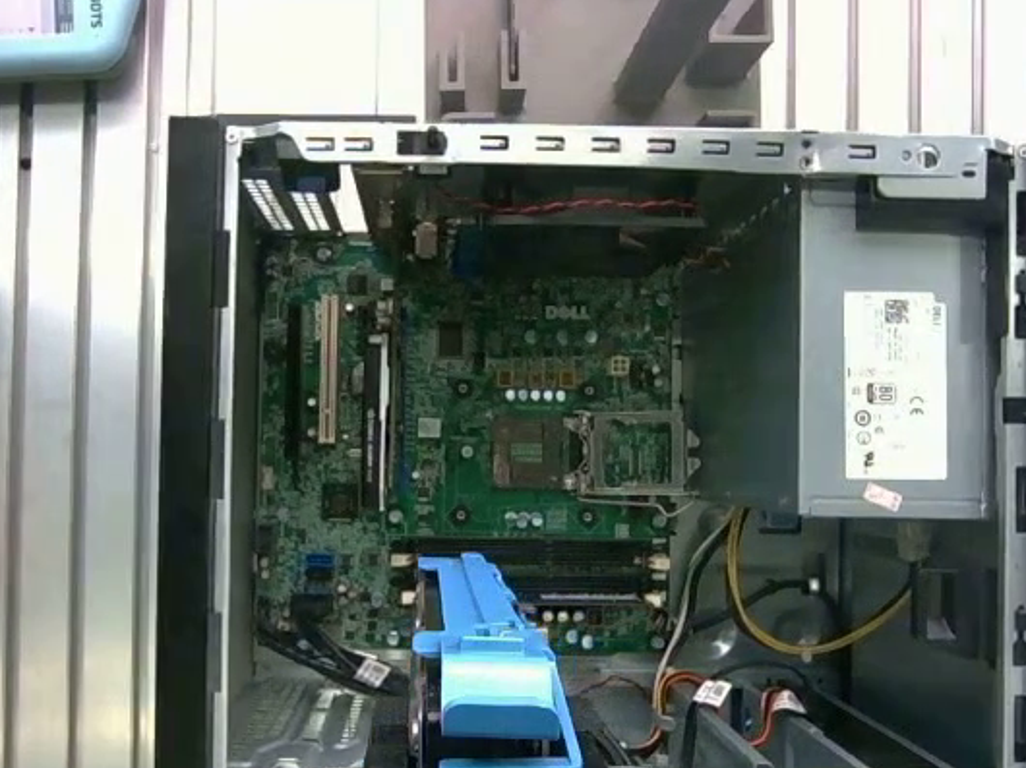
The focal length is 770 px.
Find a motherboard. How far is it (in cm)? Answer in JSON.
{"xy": [453, 411], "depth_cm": 45.5}
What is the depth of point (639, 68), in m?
0.436
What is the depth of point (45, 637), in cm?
47.0
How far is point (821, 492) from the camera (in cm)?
31.4
